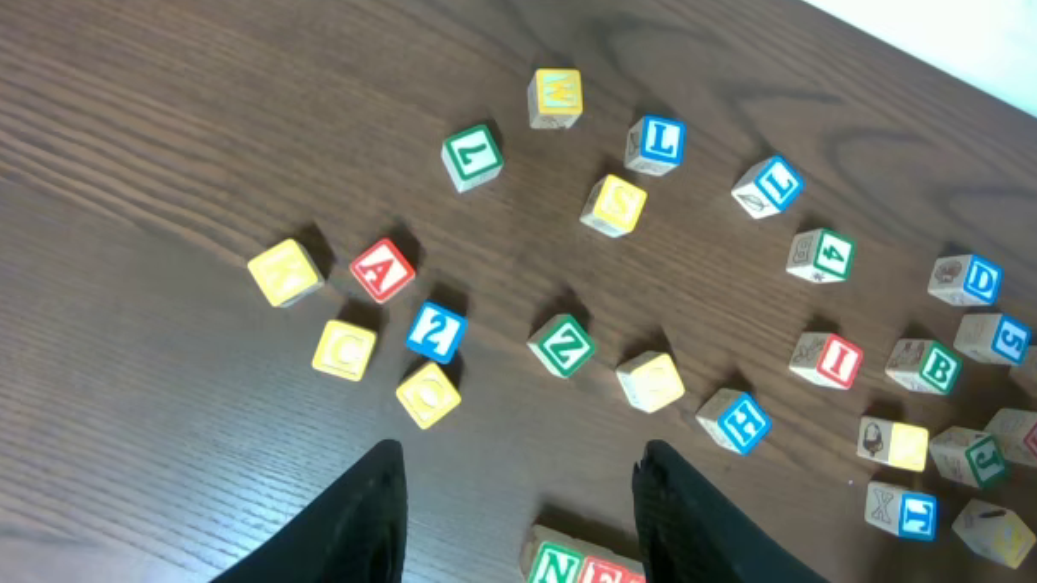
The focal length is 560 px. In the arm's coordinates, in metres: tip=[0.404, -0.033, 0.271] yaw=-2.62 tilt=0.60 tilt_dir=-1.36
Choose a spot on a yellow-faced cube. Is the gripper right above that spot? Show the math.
Yellow-faced cube: at (427, 394)
Spot straight below the gripper: (430, 374)
Gap right in the picture ≈ -0.001 m
Gap up in the picture ≈ -0.011 m
Picture right, in the arm's axes = (cos(yaw), sin(yaw)) = (cos(-2.62), sin(-2.62)) = (-0.867, -0.498)
Picture up, in the arm's axes = (-sin(yaw), cos(yaw)) = (0.498, -0.867)
Move = gap right · picture right + gap up · picture up = -0.001 · (-0.867, -0.498) + (-0.011) · (0.498, -0.867) = (-0.005, 0.010) m
Target = tip + move = (0.404, -0.033) + (-0.005, 0.010) = (0.399, -0.023) m
Length of the move = √((-0.005)² + 0.010²) = 0.011 m
Lined up (within 0.02 m)? 0.011 < 0.02, so yes
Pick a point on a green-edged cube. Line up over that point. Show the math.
Green-edged cube: at (472, 158)
Spot straight below the gripper: (430, 374)
Gap right in the picture ≈ 0.023 m
Gap up in the picture ≈ 0.136 m
Picture right, in the arm's axes = (cos(yaw), sin(yaw)) = (cos(-2.62), sin(-2.62)) = (-0.867, -0.498)
Picture up, in the arm's axes = (-sin(yaw), cos(yaw)) = (0.498, -0.867)
Move = gap right · picture right + gap up · picture up = 0.023 · (-0.867, -0.498) + 0.136 · (0.498, -0.867) = (0.048, -0.129) m
Target = tip + move = (0.404, -0.033) + (0.048, -0.129) = (0.452, -0.162) m
Length of the move = √(0.048² + (-0.129)²) = 0.138 m
Lined up to begin with (within 0.02 m)? 0.138 ≥ 0.02, so no
